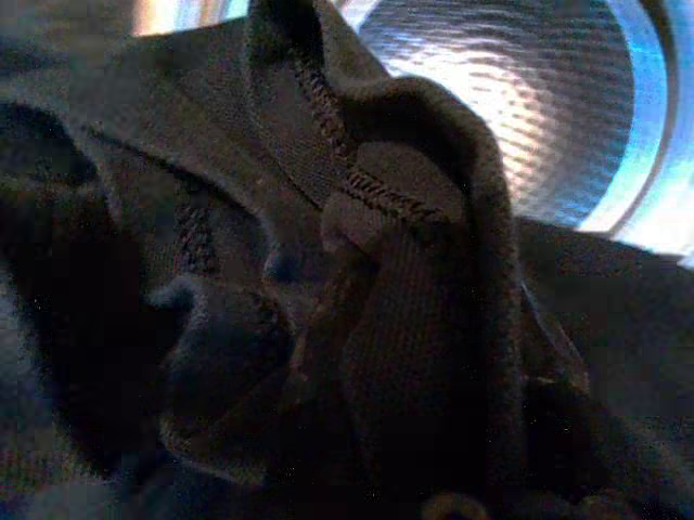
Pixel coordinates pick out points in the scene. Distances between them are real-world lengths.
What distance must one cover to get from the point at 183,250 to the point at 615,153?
44.2 cm

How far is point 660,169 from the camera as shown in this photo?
0.411 m

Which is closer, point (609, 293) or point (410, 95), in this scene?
point (410, 95)

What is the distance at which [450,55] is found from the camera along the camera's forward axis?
41.0 centimetres

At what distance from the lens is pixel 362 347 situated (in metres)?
0.066

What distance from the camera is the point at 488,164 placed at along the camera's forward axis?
6.0 cm

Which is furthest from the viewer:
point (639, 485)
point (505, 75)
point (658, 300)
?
point (505, 75)

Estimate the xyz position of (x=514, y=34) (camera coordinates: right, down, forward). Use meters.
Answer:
(0.155, -0.205, 0.399)

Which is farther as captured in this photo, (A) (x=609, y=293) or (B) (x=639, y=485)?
(A) (x=609, y=293)

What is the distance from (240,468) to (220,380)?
19 mm

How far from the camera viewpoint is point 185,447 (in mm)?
73

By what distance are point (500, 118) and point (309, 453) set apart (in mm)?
411

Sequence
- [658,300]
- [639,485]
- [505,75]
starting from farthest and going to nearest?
[505,75], [658,300], [639,485]

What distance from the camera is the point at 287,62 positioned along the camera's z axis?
9.8cm

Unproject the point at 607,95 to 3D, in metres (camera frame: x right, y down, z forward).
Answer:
(0.243, -0.149, 0.401)

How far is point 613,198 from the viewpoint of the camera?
1.395 feet

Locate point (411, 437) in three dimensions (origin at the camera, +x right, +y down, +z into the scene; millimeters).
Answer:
(10, 28, 66)

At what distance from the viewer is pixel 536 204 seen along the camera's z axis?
1.405ft

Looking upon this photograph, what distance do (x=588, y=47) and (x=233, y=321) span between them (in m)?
0.440

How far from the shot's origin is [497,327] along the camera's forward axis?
61 millimetres

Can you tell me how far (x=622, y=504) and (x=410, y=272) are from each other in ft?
0.146

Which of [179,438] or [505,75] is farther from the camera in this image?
[505,75]

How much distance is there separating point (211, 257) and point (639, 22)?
45.1 centimetres
